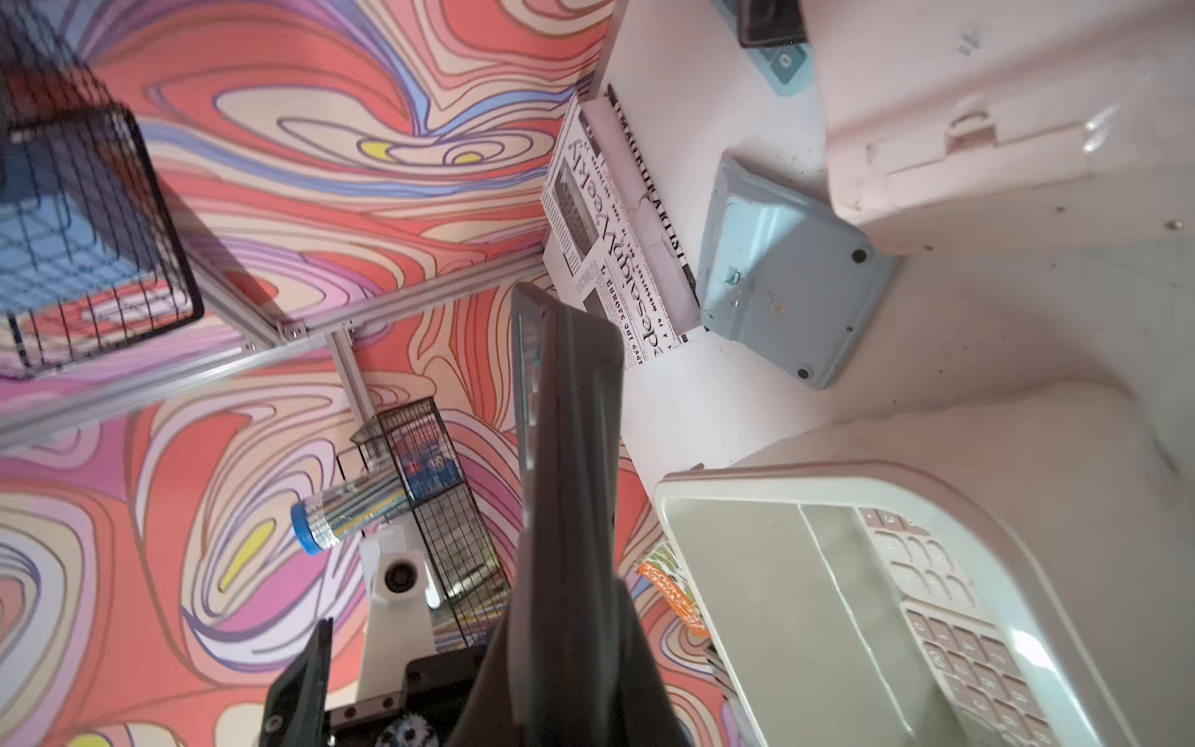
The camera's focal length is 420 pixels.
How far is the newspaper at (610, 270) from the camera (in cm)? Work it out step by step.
True size: about 25.1 cm
Edge pixels: (556, 144), (649, 359)
Size in the image = sqrt((649 - 556)^2 + (359 - 144)^2) = 234 px
Depth = focal length * true size / size in the image = 420 * 25.1 / 234 = 45.1 cm
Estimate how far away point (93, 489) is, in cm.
56.7
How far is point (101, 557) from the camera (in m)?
0.55
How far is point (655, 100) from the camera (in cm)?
37.9
